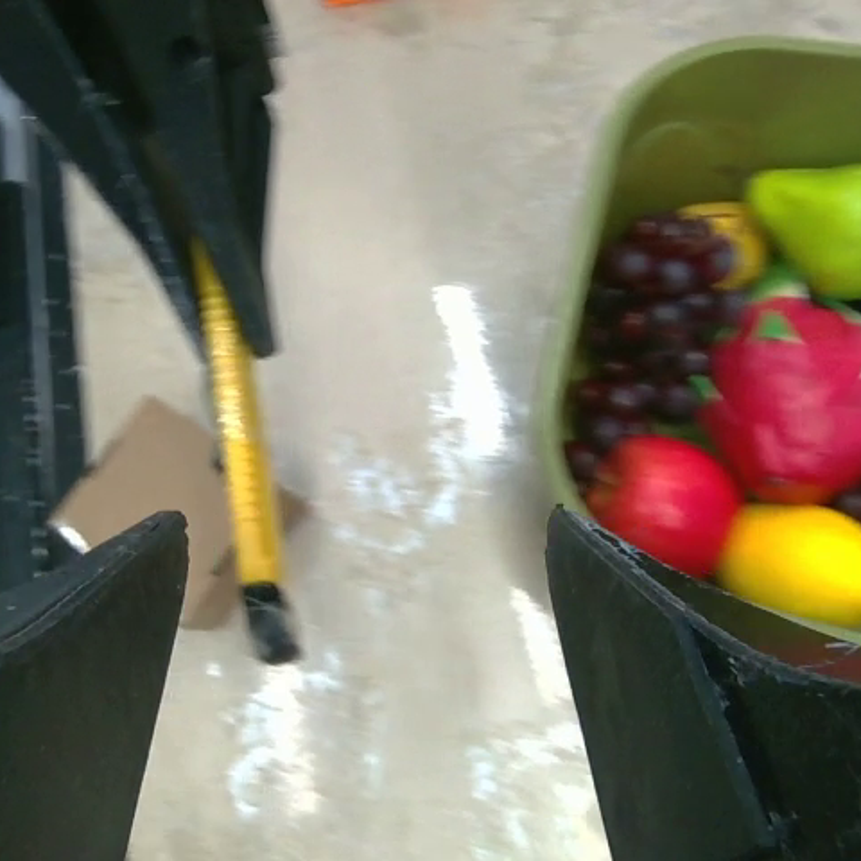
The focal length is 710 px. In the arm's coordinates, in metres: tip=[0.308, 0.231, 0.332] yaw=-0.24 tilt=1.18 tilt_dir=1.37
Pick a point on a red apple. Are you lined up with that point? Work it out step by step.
Red apple: at (662, 494)
Going straight down, the gripper lands at: (415, 615)
Gap right in the picture ≈ 0.129 m
Gap up in the picture ≈ 0.053 m
Picture right, in the arm's axes = (cos(yaw), sin(yaw)) = (cos(-0.24), sin(-0.24)) = (0.971, -0.238)
Picture up, in the arm's axes = (-sin(yaw), cos(yaw)) = (0.238, 0.971)
Move = gap right · picture right + gap up · picture up = 0.129 · (0.971, -0.238) + 0.053 · (0.238, 0.971) = (0.138, 0.021) m
Target = tip + move = (0.308, 0.231) + (0.138, 0.021) = (0.446, 0.252) m
Length of the move = √(0.138² + 0.021²) = 0.140 m
Lined up (within 0.02 m)? 0.140 ≥ 0.02, so no
